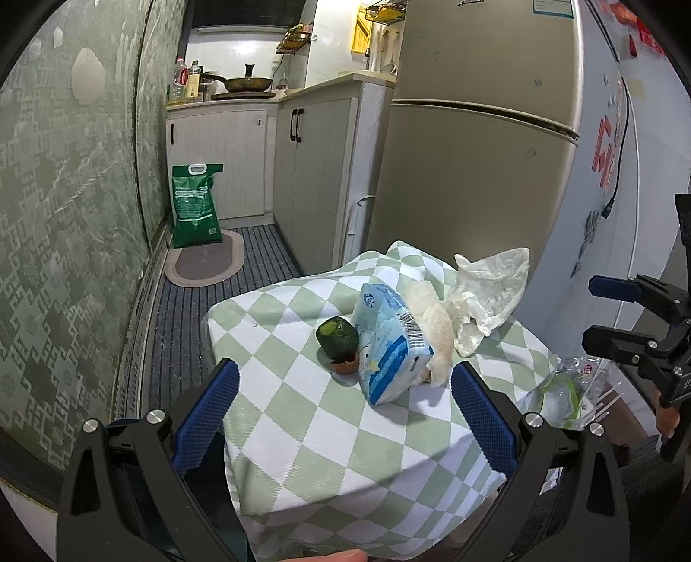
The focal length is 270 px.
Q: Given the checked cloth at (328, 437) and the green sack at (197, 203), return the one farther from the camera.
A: The green sack is further.
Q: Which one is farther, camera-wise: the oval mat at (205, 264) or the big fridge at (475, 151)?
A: The oval mat is further.
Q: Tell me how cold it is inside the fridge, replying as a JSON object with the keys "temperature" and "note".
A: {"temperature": null, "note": "The photo can't show how cold it is inside the fridge."}
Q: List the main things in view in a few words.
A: Fridge, cabinets, pan, bottles, green sack, mat, covered table, blue-and-white packet, dark green item, crumpled plastic bag
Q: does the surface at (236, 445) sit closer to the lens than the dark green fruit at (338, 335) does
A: yes
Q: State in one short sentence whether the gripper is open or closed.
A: The gripper is open.
